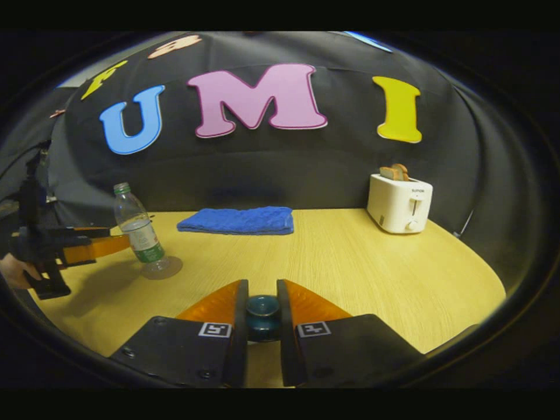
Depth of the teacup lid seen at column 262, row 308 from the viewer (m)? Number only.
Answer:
0.101
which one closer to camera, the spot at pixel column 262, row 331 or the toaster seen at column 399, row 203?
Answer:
spot at pixel column 262, row 331
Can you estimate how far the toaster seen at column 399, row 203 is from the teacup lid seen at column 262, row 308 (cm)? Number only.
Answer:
38.2
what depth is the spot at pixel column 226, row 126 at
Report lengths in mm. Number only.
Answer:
399
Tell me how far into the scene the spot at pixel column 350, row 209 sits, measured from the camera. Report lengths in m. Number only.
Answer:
0.547
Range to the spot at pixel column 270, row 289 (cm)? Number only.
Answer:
25.2
